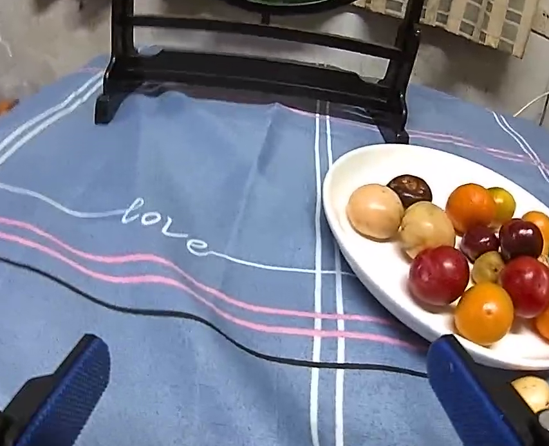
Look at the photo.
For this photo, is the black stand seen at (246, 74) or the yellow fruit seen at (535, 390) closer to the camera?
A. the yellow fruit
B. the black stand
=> A
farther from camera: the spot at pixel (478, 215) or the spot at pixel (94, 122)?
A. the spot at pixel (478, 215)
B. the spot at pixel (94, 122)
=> B
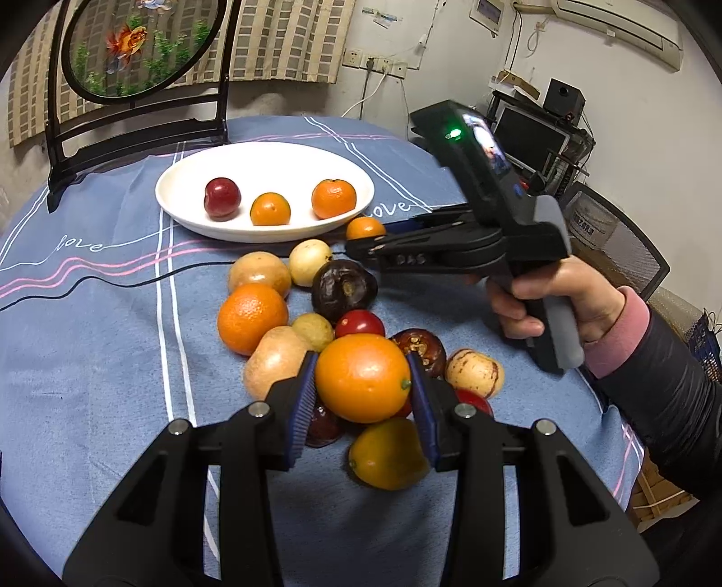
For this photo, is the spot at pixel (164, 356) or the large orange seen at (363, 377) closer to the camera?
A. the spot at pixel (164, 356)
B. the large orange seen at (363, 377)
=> B
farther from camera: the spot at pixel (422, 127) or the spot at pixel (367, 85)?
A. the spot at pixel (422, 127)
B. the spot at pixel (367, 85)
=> B
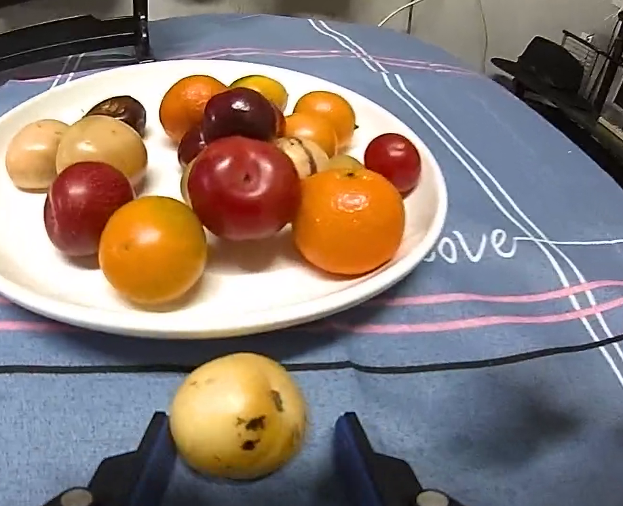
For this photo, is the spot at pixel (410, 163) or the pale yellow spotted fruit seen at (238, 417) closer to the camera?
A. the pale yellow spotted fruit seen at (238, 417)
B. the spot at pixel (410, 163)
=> A
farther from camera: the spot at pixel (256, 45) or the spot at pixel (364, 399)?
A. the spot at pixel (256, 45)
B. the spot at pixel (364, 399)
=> A
